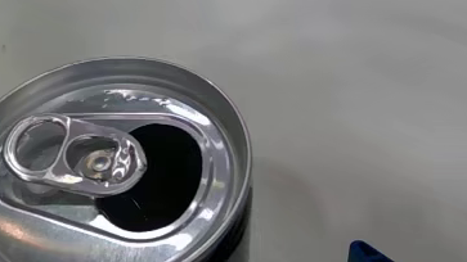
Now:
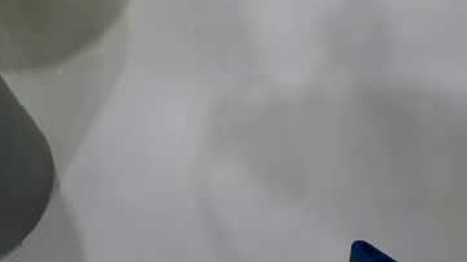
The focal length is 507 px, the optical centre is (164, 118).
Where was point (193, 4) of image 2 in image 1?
[18, 15]
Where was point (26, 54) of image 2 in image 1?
out of view
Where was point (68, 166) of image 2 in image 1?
out of view
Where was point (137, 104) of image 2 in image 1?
out of view
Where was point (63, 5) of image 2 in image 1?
out of view
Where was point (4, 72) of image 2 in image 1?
out of view
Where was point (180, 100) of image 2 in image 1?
out of view
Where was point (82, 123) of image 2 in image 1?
out of view
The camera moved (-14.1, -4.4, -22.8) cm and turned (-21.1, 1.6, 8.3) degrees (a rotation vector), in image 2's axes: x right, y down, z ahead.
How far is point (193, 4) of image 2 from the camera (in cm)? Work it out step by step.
Same point in image 1: (18, 15)
Lens distortion: small
Without the rotation = (18, 15) rotated by (21.1, -1.6, -8.3) degrees = (-52, -178)
Shift in x = -52 − 193 = -245 px
Pixels from centre = -52 − 164 = -216 px
Depth = (focal length × move right − pixels from centre × move ahead) / shift = (507 × (-14.1) − (-216) × (-22.8)) / (-245) = (-7148.7 − 4924.8) / (-245) = -12073.5 / (-245) = 49.3 cm
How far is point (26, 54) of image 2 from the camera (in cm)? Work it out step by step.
Same point in image 1: out of view, so can't triangulate
Estimated depth ≈ 50.1 cm
